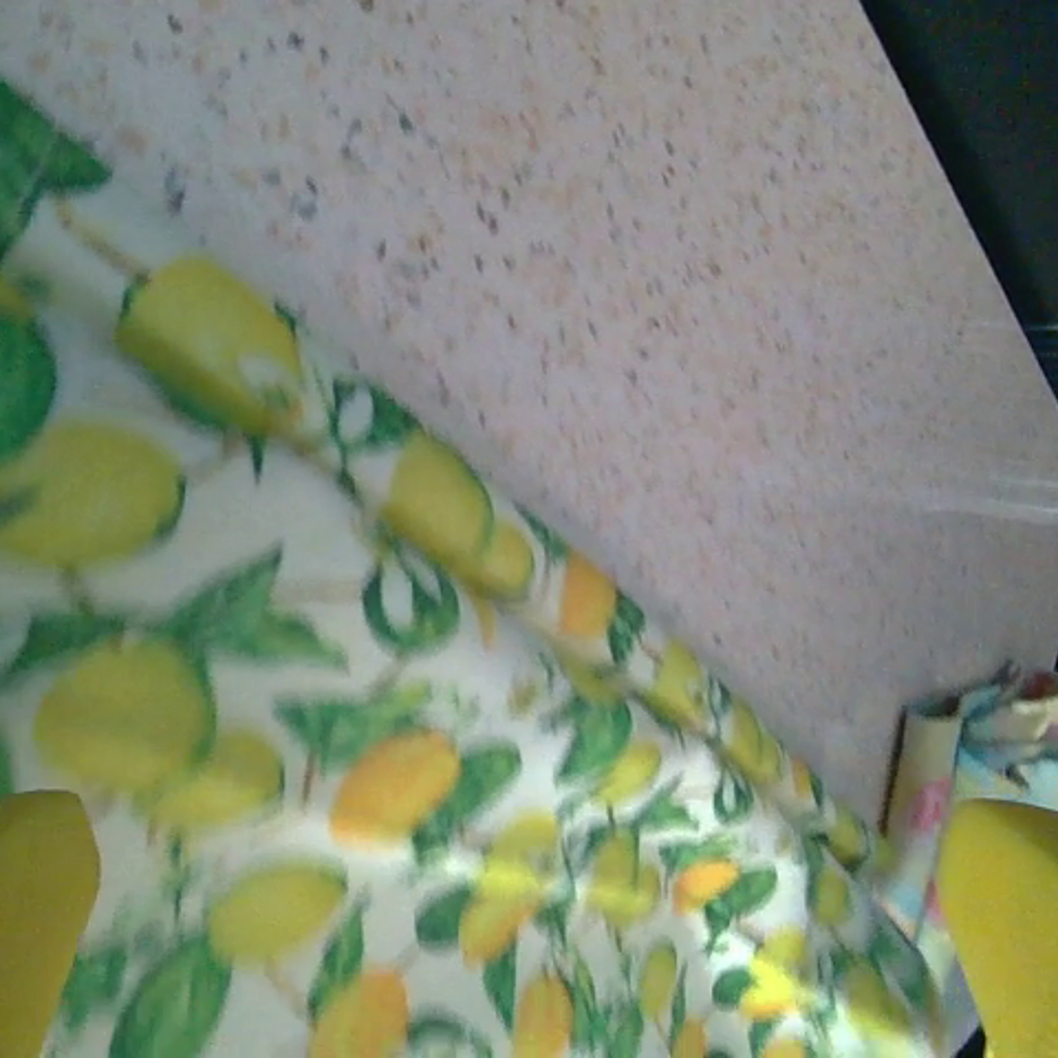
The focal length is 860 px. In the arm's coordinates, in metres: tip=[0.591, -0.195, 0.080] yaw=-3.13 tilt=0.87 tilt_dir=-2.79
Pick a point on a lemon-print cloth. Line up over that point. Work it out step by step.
Lemon-print cloth: pixel (419, 799)
Going straight down, the gripper lands at: (282, 723)
Error right in the image ≈ 0.025 m
Error up in the image ≈ -0.022 m
Image right, in the arm's axes = (cos(yaw), sin(yaw)) = (cos(-3.13), sin(-3.13)) = (-1.000, -0.012)
Image up, in the arm's axes = (-sin(yaw), cos(yaw)) = (0.012, -1.000)
Move = error right × image right + error up × image up = 0.025 × (-1.000, -0.012) + (-0.022) × (0.012, -1.000) = (-0.025, 0.022) m
New position = tip + move = (0.591, -0.195) + (-0.025, 0.022) = (0.566, -0.173) m
Distance to move = √((-0.025)² + 0.022²) = 0.033 m
Lined up to begin with (within 0.02 m)? 0.033 ≥ 0.02, so no
